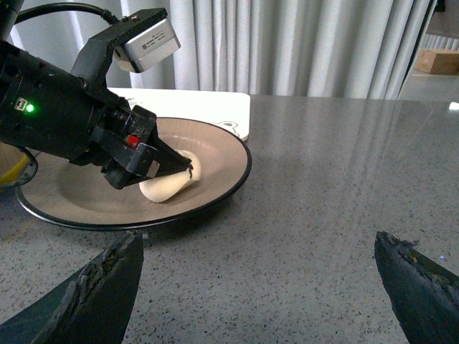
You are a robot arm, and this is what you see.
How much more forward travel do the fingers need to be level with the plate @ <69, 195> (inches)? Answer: approximately 5.4 inches
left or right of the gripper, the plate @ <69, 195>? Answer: left
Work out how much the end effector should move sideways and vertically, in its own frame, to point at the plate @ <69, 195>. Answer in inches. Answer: left: 6.1 inches, down: 2.9 inches
